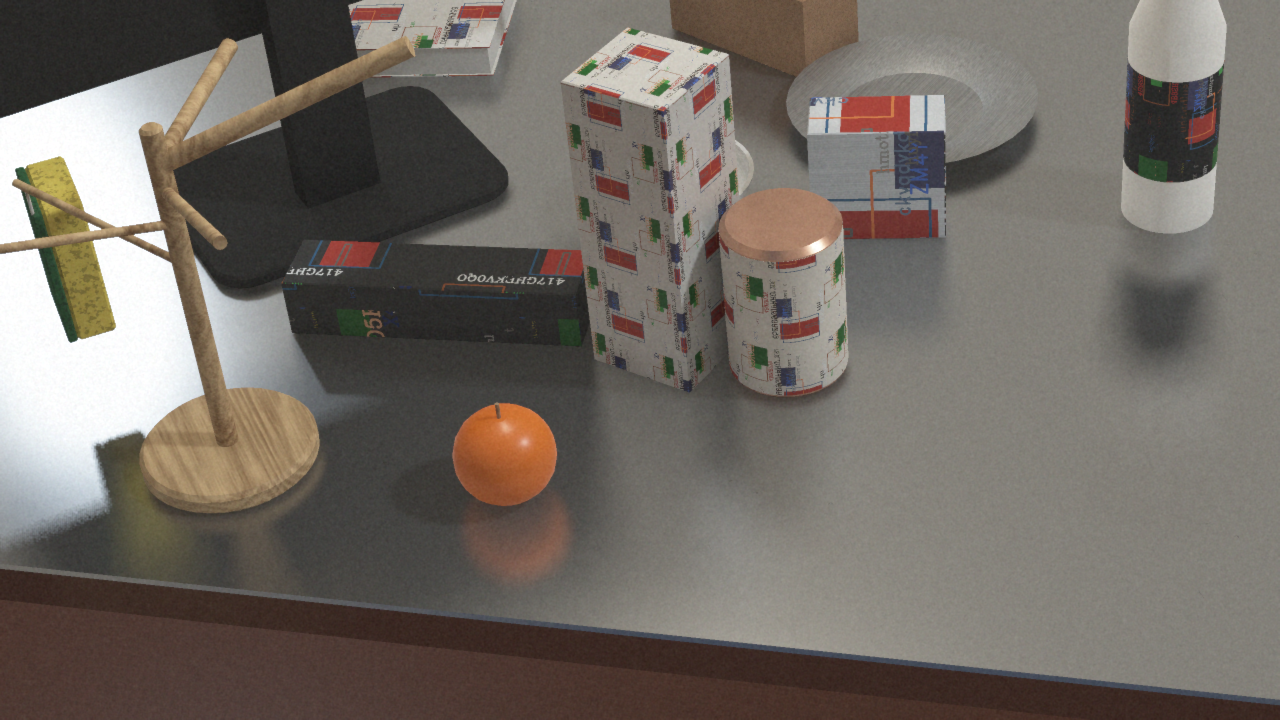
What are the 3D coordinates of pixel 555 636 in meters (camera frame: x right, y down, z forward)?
(-0.047, 0.154, 1.323)

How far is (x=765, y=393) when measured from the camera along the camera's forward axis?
1456mm

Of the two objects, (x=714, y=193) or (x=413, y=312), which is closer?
(x=714, y=193)

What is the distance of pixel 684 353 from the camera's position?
1452 millimetres

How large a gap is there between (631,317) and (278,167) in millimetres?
364

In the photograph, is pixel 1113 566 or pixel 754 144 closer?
pixel 1113 566

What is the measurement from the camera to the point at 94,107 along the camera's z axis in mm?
1808

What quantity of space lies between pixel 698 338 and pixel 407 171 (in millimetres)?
321

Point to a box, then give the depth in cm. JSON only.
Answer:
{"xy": [438, 292], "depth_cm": 151.1}

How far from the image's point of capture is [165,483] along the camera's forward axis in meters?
1.423

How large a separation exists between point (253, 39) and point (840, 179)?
55.2 centimetres

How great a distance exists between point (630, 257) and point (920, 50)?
416mm

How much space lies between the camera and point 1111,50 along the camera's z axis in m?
1.747

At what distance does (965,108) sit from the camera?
169.4 centimetres

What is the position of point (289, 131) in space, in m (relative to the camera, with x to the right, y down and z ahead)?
(-0.239, -0.156, 1.623)

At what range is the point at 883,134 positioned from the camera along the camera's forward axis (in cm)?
153.2

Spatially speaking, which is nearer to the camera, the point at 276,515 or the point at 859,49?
the point at 276,515

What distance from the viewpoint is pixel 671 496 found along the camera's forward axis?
1.395 meters
